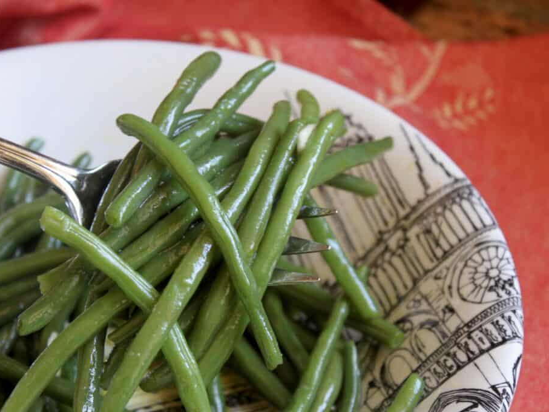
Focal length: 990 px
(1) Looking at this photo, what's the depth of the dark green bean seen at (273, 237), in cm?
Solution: 31.6
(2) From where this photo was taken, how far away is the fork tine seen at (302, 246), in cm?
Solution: 32.8
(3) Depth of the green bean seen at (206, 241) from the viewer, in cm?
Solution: 30.7
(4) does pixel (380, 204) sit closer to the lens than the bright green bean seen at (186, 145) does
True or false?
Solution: False
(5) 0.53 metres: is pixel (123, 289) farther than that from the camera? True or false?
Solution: False
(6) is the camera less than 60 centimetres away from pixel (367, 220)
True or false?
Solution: True
